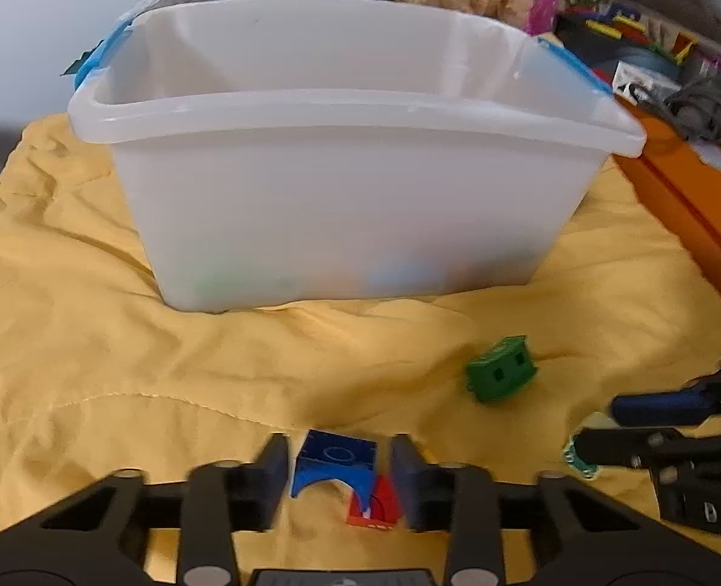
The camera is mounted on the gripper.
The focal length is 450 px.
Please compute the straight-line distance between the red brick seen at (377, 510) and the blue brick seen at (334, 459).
2.7 centimetres
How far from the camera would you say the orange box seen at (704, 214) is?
33.3 centimetres
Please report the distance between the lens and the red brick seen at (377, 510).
16.3 centimetres
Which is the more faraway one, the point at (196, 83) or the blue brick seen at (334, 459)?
the point at (196, 83)
